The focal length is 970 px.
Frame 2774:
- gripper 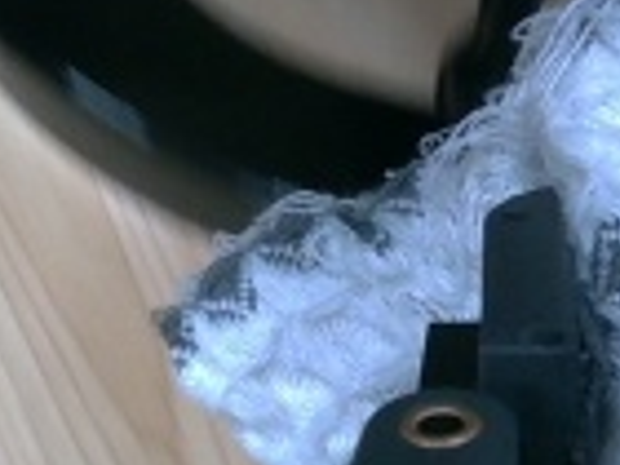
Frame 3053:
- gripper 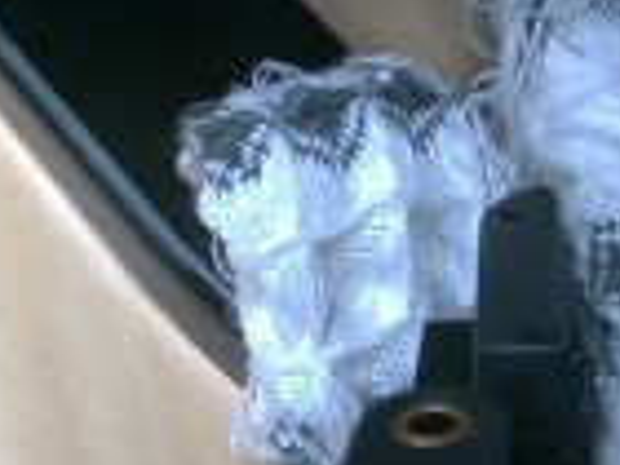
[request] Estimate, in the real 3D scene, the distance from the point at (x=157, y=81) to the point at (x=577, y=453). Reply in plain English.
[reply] Straight-line distance, the point at (x=157, y=81) to the point at (x=577, y=453): 7.2 cm.
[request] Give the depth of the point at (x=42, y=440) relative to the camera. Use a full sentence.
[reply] The z-distance from the camera to the point at (x=42, y=440) is 11.6 cm.
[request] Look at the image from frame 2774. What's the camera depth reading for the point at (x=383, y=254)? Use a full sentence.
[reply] The depth of the point at (x=383, y=254) is 10.5 cm.
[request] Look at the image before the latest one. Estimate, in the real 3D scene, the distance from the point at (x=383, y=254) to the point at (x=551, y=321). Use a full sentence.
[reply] The segment joining the point at (x=383, y=254) and the point at (x=551, y=321) has a length of 3.2 cm.
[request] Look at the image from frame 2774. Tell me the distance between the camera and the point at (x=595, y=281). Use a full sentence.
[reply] From where the picture was taken, the point at (x=595, y=281) is about 8.8 cm away.
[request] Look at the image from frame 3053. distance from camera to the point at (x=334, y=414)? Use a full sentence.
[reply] The distance from the camera to the point at (x=334, y=414) comes out to 9.3 cm.
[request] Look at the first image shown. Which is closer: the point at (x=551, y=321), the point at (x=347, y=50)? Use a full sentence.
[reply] Between the point at (x=551, y=321) and the point at (x=347, y=50), the one that comes first in depth is the point at (x=551, y=321).
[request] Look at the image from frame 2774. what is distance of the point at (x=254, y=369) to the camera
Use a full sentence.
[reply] From the lens, the point at (x=254, y=369) is about 10.7 cm away.
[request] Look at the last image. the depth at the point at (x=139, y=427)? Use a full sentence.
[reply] The estimated depth of the point at (x=139, y=427) from the camera is 11.8 cm.
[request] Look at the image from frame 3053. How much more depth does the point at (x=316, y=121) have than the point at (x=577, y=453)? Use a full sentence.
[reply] The depth of the point at (x=316, y=121) exceeds that of the point at (x=577, y=453) by 2.2 cm.
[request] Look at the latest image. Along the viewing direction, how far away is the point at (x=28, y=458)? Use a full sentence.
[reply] The distance between the lens and the point at (x=28, y=458) is 11.5 cm.
